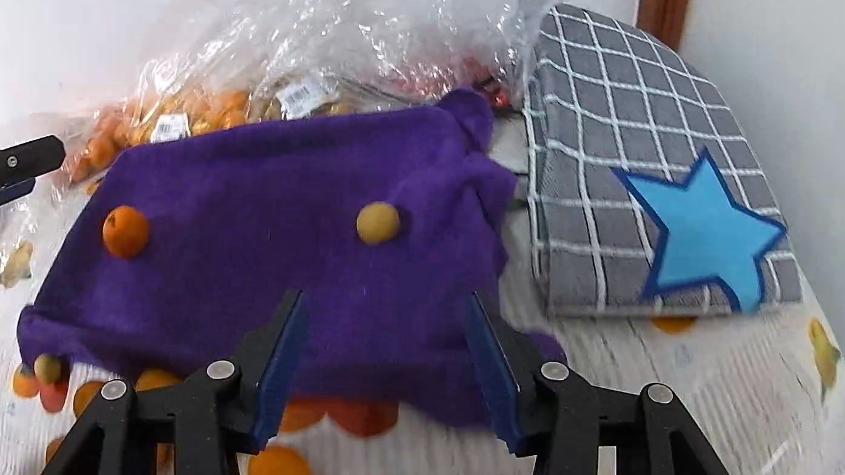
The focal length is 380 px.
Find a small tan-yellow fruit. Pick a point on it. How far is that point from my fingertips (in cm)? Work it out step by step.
Where the fingertips would meet: at (386, 306), depth ~ 12.9 cm
Small tan-yellow fruit: at (379, 221), depth ~ 23.4 cm
Ahead = object depth - fingertip depth = 23.4 - 12.9 = 10.5 cm
Right of the fingertips ~ -0.4 cm
Down from the fingertips ~ -2.5 cm
Straight-line distance = sqrt(ahead**2 + right**2 + down**2) = sqrt(10.5**2 + (-0.4)**2 + (-2.5)**2) = 10.8 cm
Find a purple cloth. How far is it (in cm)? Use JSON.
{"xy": [251, 210], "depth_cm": 28.3}
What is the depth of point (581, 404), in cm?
6.2
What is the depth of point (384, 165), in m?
0.294
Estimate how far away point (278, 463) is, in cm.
13.4
